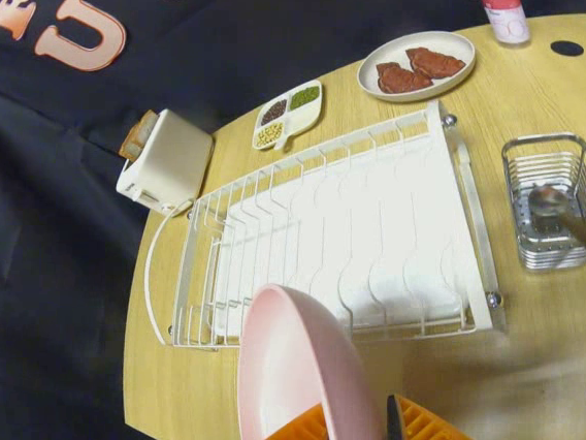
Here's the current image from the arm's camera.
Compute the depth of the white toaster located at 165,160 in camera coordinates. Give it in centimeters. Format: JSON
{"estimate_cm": 61.0}
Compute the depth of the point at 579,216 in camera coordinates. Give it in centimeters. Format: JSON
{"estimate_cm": 21.8}
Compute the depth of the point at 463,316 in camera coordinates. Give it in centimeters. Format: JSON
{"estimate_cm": 25.5}
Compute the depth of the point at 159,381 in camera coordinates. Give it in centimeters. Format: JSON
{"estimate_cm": 52.0}
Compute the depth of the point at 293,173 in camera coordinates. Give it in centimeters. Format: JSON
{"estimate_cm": 50.9}
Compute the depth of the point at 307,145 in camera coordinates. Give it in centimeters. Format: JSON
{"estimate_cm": 52.5}
